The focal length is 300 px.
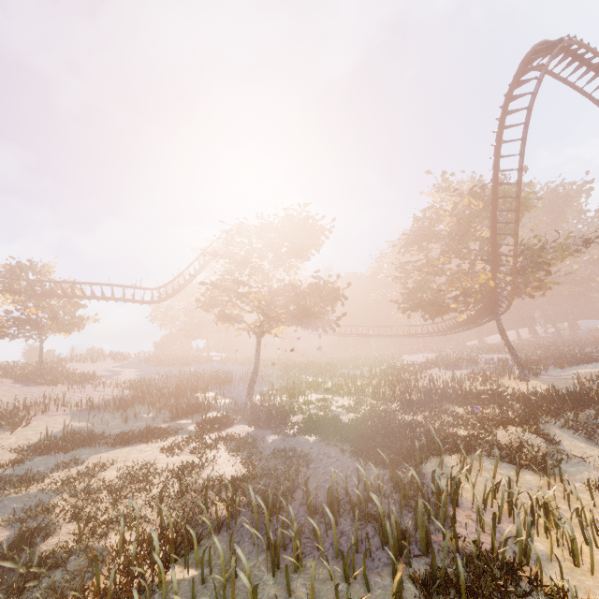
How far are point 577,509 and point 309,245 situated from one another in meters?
19.6

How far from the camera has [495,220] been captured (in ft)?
72.2

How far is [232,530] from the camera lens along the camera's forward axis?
26.3 feet

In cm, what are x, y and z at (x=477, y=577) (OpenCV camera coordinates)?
(323, 505, 543)

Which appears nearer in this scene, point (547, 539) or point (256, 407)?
point (547, 539)

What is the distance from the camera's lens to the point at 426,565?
222 inches

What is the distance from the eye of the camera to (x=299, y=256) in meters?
23.2

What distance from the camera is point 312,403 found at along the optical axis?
74.8 feet

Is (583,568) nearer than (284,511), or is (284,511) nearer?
(583,568)

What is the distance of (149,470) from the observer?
12367 millimetres

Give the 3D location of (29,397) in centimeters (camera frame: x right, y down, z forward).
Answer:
(-2237, 810, 2481)

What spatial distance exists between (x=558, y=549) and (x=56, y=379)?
38528 millimetres

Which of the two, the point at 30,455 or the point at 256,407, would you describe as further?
the point at 256,407

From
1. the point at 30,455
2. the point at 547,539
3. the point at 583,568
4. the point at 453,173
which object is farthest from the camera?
the point at 453,173

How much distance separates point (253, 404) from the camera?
2216cm

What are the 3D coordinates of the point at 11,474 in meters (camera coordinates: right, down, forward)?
(-12.24, 7.42, 12.73)

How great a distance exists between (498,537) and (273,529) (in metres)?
5.53

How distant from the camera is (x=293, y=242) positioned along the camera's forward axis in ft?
75.0

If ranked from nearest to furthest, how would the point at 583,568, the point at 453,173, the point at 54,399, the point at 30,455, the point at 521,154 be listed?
the point at 583,568 < the point at 30,455 < the point at 521,154 < the point at 54,399 < the point at 453,173

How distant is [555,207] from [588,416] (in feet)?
237

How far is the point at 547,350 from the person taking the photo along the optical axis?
154ft

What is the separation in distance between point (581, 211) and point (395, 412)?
9591 centimetres

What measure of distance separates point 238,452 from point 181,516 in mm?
5511
